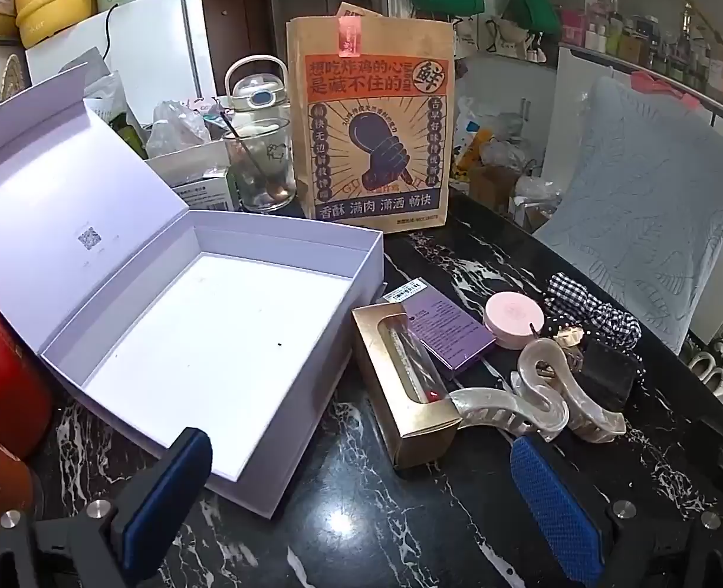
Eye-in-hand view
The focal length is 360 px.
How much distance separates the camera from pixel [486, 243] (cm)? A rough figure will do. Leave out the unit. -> 38
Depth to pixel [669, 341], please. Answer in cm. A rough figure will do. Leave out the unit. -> 57
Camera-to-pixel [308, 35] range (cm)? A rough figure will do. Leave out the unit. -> 25
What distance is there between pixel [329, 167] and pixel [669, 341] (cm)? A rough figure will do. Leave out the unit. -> 76
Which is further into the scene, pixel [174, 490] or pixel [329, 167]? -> pixel [329, 167]
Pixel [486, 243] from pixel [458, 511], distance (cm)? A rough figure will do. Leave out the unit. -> 29
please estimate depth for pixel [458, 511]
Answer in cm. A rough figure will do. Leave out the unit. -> 18
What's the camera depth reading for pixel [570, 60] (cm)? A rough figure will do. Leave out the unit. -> 119
